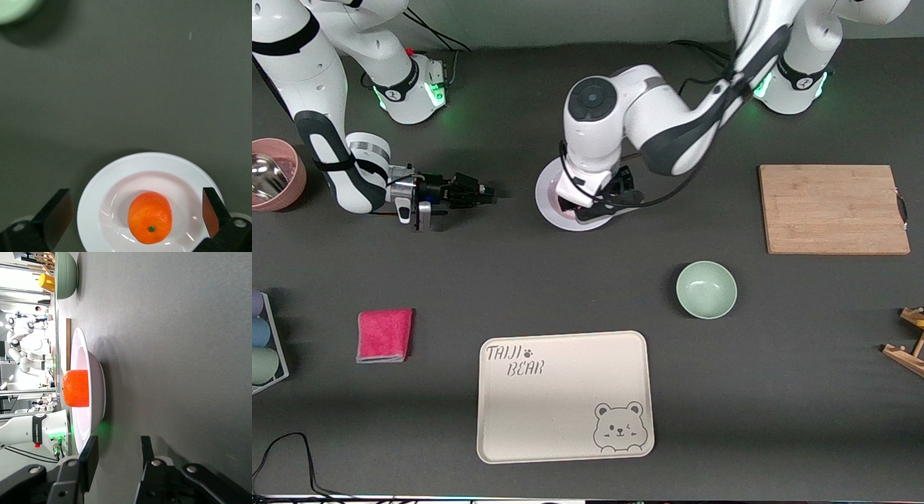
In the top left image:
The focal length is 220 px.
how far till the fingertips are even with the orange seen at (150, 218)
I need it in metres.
0.136 metres
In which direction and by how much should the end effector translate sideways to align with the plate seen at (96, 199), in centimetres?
7.3 centimetres left
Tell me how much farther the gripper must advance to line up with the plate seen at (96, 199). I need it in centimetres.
16.1 centimetres
